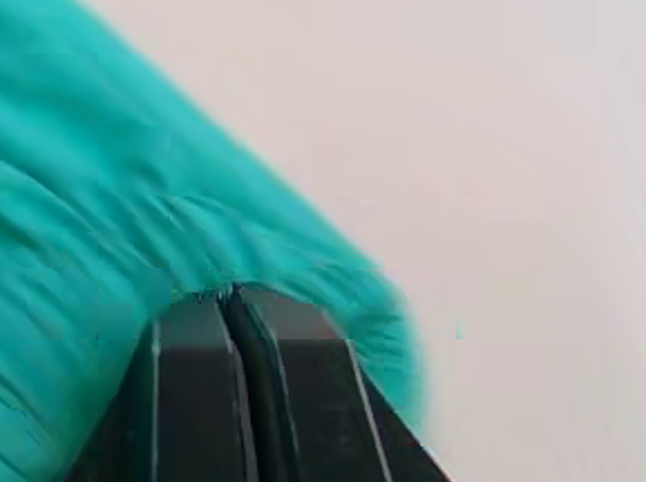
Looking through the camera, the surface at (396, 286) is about 12.4 cm away.
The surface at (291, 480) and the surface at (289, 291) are 4.5 cm apart.
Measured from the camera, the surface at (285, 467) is 6.2 cm away.
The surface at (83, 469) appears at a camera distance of 6.2 cm.
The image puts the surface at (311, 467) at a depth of 6.2 cm.
